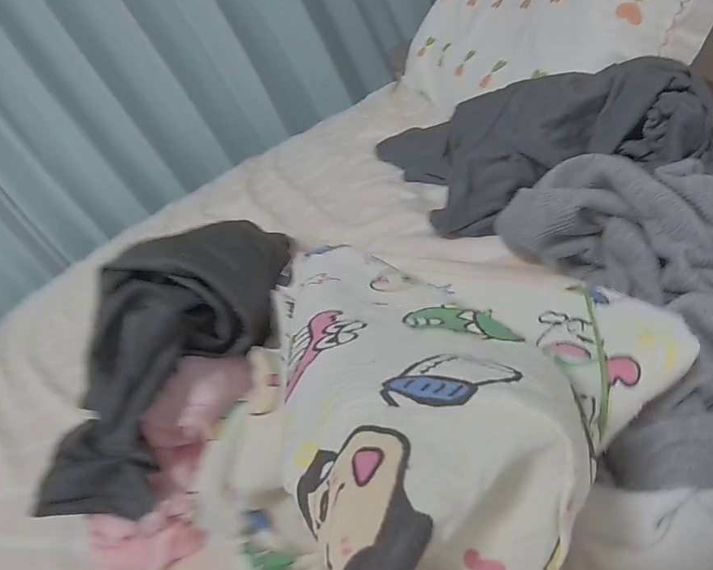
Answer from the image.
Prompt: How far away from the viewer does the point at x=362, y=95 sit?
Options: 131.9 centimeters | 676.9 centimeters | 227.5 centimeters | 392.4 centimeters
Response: 131.9 centimeters

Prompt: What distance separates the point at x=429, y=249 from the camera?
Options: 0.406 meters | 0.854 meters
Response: 0.406 meters

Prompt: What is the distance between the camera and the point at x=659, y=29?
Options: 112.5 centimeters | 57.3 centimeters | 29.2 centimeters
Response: 29.2 centimeters

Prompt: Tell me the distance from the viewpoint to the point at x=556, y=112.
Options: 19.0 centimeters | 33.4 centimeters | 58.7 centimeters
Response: 33.4 centimeters

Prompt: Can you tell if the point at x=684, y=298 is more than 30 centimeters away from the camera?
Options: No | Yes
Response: No

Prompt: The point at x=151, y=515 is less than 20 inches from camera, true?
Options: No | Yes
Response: Yes

